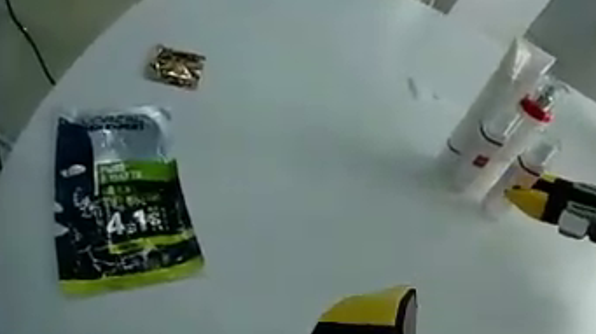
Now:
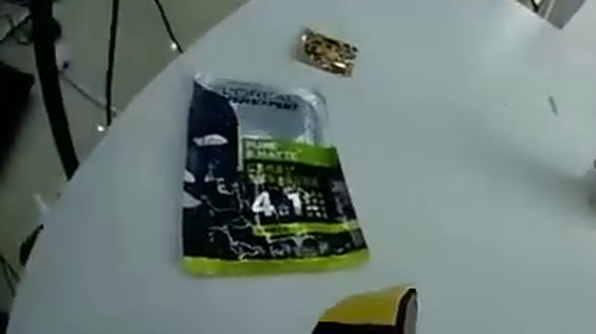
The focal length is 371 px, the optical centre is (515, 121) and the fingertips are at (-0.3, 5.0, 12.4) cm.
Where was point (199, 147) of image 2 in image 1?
[64, 178]
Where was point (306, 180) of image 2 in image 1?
[149, 196]
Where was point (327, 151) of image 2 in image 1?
[168, 165]
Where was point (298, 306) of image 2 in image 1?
[149, 316]
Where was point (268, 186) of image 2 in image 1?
[119, 206]
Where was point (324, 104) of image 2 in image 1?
[168, 119]
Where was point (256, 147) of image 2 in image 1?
[108, 171]
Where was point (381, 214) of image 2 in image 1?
[222, 220]
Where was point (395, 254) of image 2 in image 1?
[237, 257]
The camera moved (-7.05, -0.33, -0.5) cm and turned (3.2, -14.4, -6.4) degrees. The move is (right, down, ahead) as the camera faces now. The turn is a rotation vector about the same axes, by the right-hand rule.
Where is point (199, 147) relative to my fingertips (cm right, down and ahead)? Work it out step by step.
Match in image 1: (64, 178)
Lens distortion: too large to triangulate
Estimated depth ~ 16.9 cm
Right of the camera ~ -20.0 cm
Down from the camera ~ 1.6 cm
Offset = (right, down, depth) - fingertips = (-20.0, 1.6, 16.9) - (-0.3, 5.0, 12.4) = (-19.7, -3.4, 4.5) cm
Would closing now pinch that exact spot? no
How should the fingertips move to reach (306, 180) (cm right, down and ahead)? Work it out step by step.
Match in image 1: (149, 196)
Lens distortion: too large to triangulate
Estimated depth ~ 21.3 cm
Right of the camera ~ -13.7 cm
Down from the camera ~ 3.9 cm
Offset = (right, down, depth) - fingertips = (-13.7, 3.9, 21.3) - (-0.3, 5.0, 12.4) = (-13.4, -1.1, 8.9) cm
Would closing now pinch that exact spot? no
